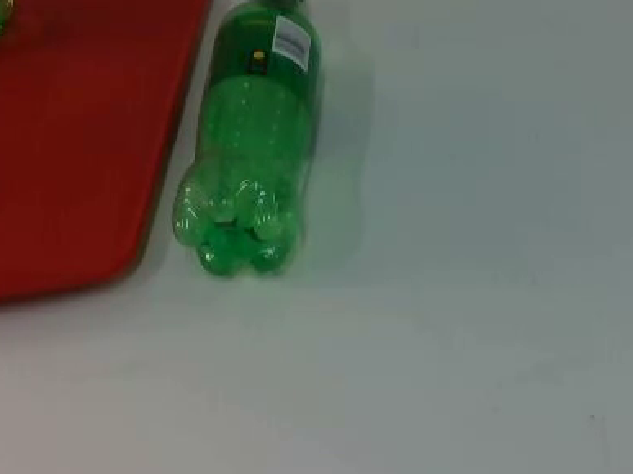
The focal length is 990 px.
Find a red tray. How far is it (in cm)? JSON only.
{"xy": [51, 121], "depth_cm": 59.5}
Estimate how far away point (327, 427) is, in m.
0.45
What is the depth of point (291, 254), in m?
0.52
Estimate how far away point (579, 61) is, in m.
0.62
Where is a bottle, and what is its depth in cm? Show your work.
Pixel: (237, 210)
Edge pixels: (202, 111), (312, 124)
Size in pixels = √((312 − 202)² + (124 − 111)²) = 111 px
Actual size ≈ 5.8 cm
Depth = focal length × actual size ÷ size in pixels = 990 × 5.8 ÷ 111 = 51.7 cm
